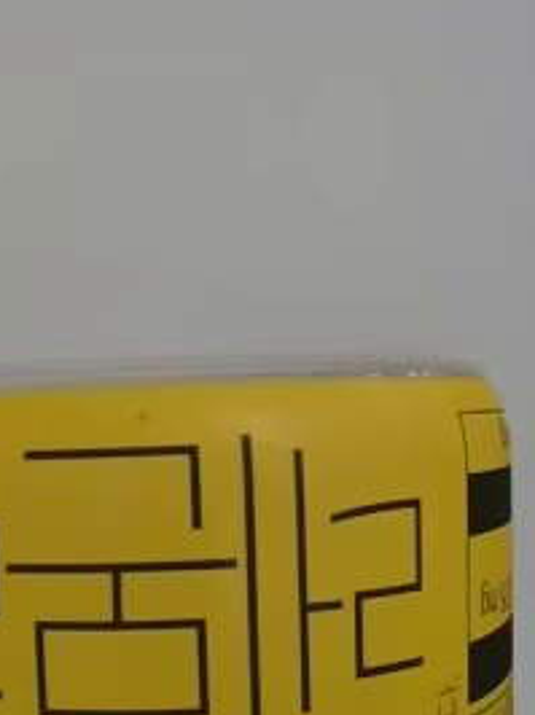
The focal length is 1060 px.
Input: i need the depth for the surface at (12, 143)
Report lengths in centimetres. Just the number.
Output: 24.4
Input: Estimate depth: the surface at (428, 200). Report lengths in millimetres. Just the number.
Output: 368
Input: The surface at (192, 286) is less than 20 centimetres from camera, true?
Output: nope
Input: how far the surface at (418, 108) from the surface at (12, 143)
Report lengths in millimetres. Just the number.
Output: 154
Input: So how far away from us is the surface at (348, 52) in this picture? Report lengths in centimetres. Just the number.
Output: 31.9
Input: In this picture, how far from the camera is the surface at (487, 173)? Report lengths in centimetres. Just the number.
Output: 39.3
